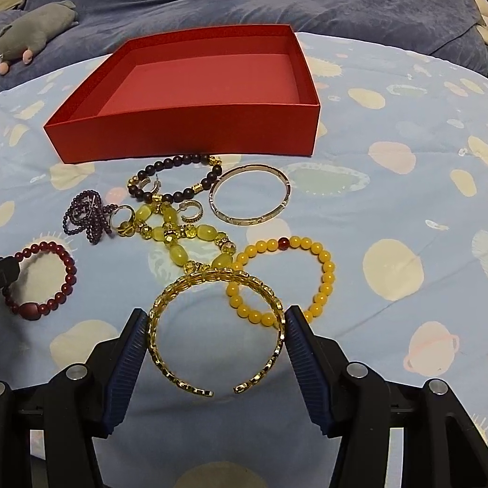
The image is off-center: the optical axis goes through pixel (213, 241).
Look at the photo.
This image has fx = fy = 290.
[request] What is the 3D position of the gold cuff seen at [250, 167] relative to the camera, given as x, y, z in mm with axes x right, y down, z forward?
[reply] (27, -60, 227)
